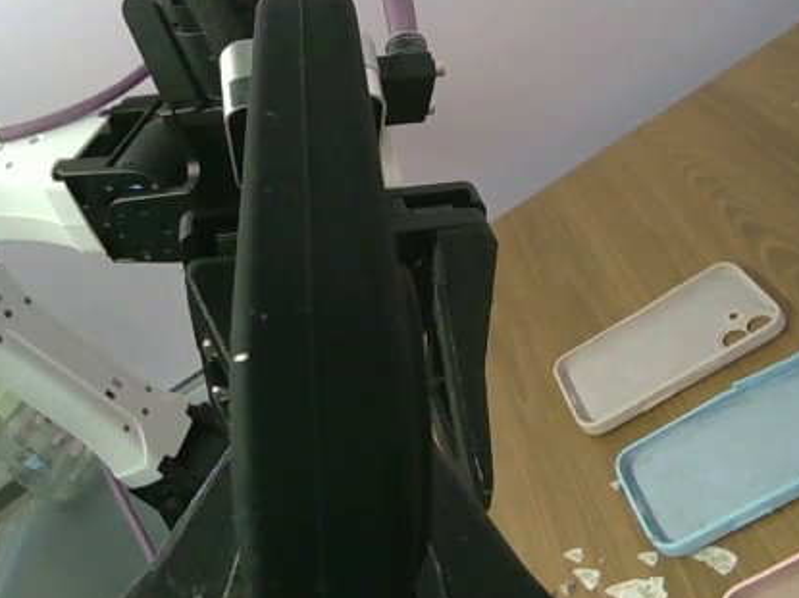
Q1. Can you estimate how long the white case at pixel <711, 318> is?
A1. 15.0 centimeters

